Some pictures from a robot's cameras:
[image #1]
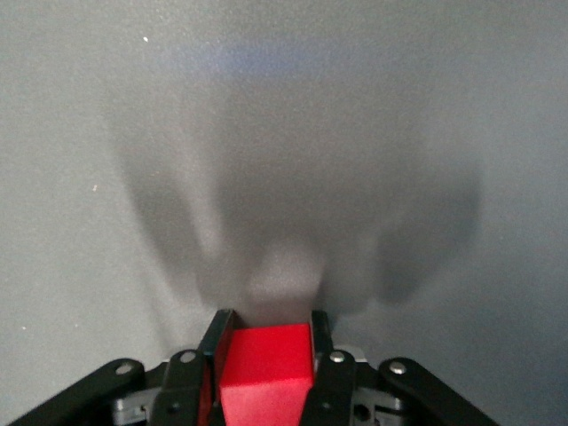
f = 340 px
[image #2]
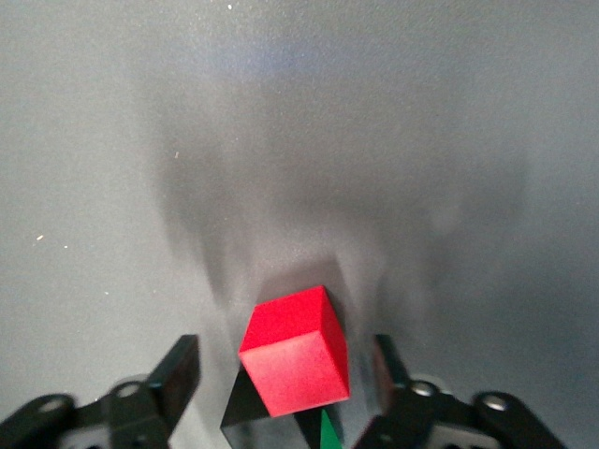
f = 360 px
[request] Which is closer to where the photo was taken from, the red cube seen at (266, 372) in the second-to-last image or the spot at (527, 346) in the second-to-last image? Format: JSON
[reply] {"result": "red cube seen at (266, 372) in the second-to-last image"}
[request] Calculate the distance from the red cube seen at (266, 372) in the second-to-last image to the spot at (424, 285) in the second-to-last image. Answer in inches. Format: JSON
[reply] {"result_in": 3.0}
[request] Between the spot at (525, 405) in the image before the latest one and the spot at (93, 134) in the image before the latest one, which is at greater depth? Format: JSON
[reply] {"result": "spot at (525, 405) in the image before the latest one"}
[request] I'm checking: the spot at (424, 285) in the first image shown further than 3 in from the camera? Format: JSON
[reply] {"result": true}
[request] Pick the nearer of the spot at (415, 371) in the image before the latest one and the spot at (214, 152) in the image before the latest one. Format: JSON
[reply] {"result": "spot at (415, 371) in the image before the latest one"}
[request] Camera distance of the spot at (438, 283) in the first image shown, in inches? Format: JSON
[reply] {"result_in": 5.9}
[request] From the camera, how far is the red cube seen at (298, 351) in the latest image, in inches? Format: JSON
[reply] {"result_in": 5.4}
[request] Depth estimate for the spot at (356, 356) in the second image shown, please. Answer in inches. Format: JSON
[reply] {"result_in": 7.1}
